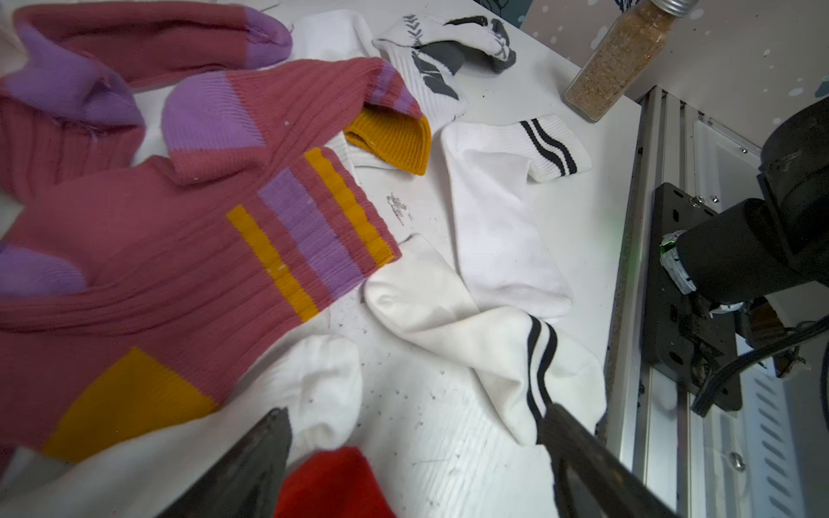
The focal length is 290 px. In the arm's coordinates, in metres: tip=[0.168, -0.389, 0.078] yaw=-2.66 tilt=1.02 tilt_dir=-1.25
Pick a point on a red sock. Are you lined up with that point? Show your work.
Red sock: at (331, 484)
Going straight down, the gripper lands at: (379, 423)
Offset right in the image ≈ -0.022 m
Offset up in the image ≈ -0.022 m
Image right, in the arm's axes = (cos(yaw), sin(yaw)) = (cos(-2.66), sin(-2.66)) = (-0.886, -0.463)
Image up, in the arm's axes = (-sin(yaw), cos(yaw)) = (0.463, -0.886)
Move = offset right × image right + offset up × image up = -0.022 × (-0.886, -0.463) + (-0.022) × (0.463, -0.886) = (0.009, 0.030) m
Goal = tip + move = (0.168, -0.389) + (0.009, 0.030) = (0.177, -0.359) m
Length of the move = √(0.009² + 0.030²) = 0.031 m
Lined up (within 0.02 m)? 0.031 ≥ 0.02, so no
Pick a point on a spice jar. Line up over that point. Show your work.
Spice jar: at (618, 59)
Going straight down, the gripper lands at: (379, 423)
Offset right in the image ≈ 0.211 m
Offset up in the image ≈ 0.298 m
Image right, in the arm's axes = (cos(yaw), sin(yaw)) = (cos(-2.66), sin(-2.66)) = (-0.886, -0.463)
Image up, in the arm's axes = (-sin(yaw), cos(yaw)) = (0.463, -0.886)
Move = offset right × image right + offset up × image up = 0.211 × (-0.886, -0.463) + 0.298 × (0.463, -0.886) = (-0.049, -0.362) m
Goal = tip + move = (0.168, -0.389) + (-0.049, -0.362) = (0.119, -0.751) m
Length of the move = √((-0.049)² + (-0.362)²) = 0.365 m
Lined up to begin with (within 0.02 m)? 0.365 ≥ 0.02, so no
